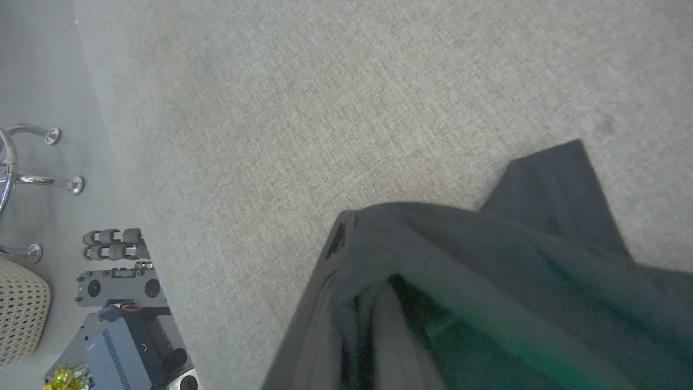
depth reading for the surface at <295, 32>: 14.2 centimetres
lens-to-surface at <644, 102> distance: 10.4 centimetres
the surface at <340, 18> depth from viewpoint: 13.7 centimetres
the surface at <249, 31> depth value: 14.8 centimetres
